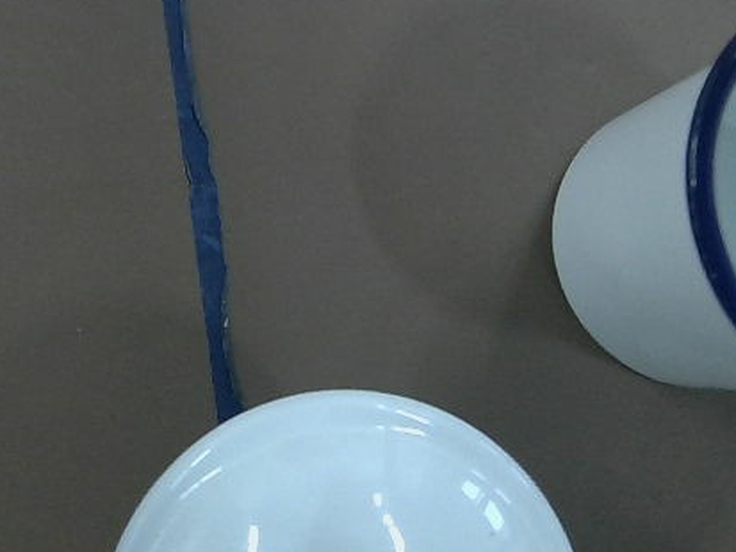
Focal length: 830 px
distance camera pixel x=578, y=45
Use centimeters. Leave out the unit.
29.7
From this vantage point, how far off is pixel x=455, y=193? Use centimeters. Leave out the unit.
28.5
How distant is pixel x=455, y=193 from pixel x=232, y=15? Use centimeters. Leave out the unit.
9.7
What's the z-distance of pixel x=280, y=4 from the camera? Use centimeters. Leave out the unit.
28.0
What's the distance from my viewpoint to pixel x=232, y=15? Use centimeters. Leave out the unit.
27.7
